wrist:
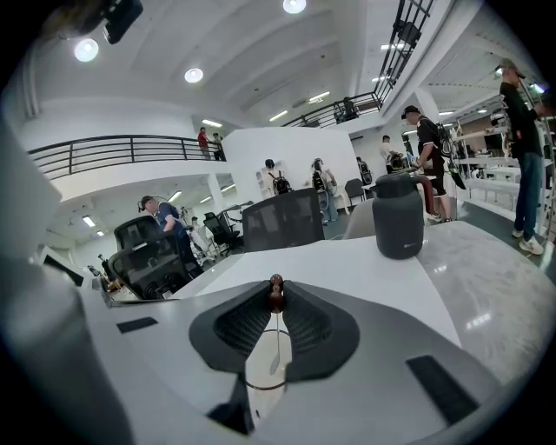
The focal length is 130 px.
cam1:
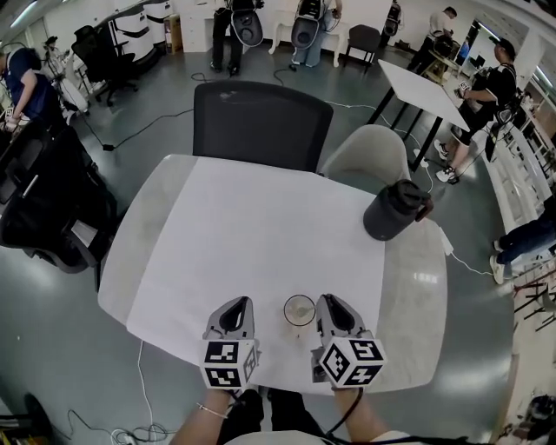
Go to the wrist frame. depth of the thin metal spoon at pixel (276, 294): 0.10 meters
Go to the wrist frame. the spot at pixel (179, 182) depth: 3.23 meters
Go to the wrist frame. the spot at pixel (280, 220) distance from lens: 0.65 meters
